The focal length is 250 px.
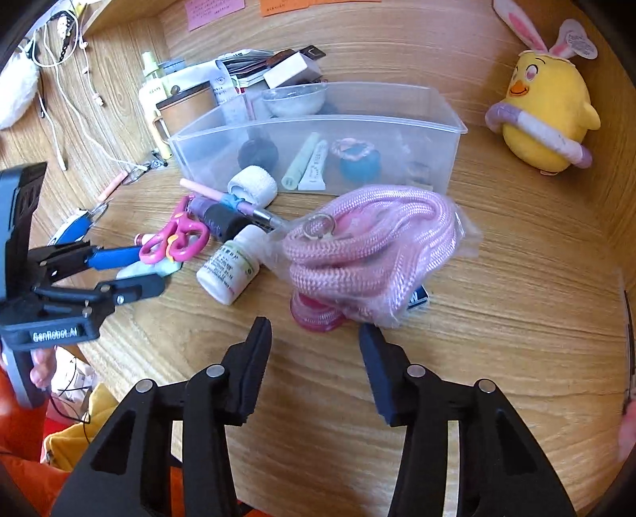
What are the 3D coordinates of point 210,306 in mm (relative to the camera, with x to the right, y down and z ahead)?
(-69, 28, 153)

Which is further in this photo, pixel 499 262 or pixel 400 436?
pixel 499 262

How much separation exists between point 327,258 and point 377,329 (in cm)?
4.0

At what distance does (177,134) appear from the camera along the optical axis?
0.19m

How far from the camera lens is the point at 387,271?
105 millimetres

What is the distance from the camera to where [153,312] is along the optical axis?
6.16 inches

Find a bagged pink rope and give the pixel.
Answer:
(369, 255)

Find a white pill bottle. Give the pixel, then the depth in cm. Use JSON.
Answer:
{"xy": [230, 266], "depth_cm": 13.8}

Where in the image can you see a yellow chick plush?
(544, 115)

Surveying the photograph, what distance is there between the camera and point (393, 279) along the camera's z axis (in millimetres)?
104

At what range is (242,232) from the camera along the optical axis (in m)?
0.15

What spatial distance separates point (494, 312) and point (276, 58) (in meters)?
0.41

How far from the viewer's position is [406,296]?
0.10 m

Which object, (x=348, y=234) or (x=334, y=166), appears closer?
(x=348, y=234)

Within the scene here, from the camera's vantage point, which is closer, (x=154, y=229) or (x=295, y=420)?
(x=295, y=420)

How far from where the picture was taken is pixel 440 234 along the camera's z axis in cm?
12.8

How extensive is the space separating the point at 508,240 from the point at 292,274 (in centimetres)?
17.1

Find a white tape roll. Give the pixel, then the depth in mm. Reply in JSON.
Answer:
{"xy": [252, 185], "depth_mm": 185}

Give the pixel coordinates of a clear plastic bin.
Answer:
(449,135)

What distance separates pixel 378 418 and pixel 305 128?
0.609 feet

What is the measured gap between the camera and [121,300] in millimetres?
131

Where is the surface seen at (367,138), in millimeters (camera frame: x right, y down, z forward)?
(38, -87, 153)
